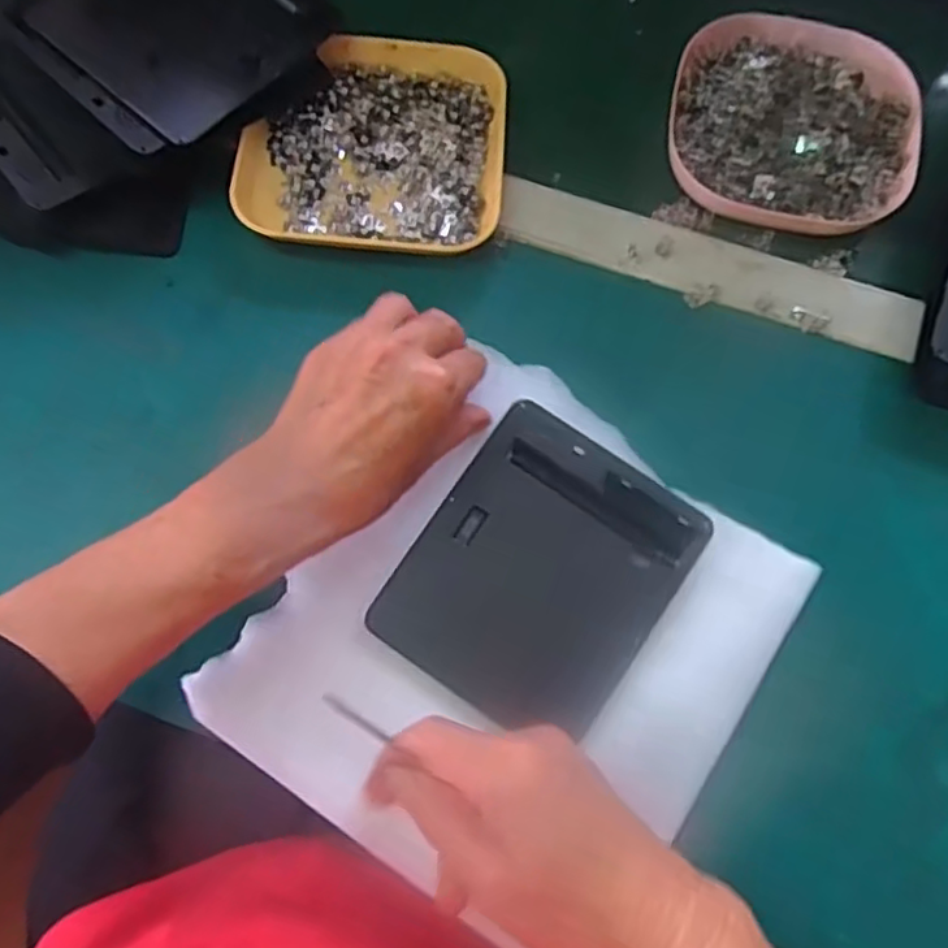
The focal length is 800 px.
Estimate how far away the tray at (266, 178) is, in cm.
45.6
